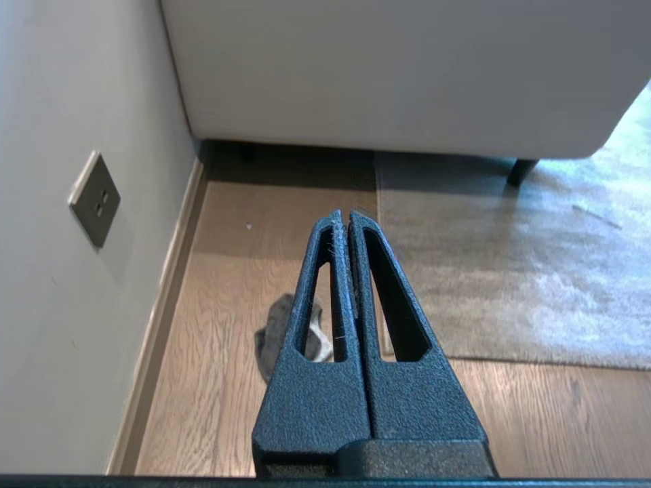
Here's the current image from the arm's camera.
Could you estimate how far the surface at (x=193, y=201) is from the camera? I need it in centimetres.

93.8

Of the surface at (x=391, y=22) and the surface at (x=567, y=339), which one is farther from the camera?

surface at (x=567, y=339)

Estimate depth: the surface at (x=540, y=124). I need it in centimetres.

87.1

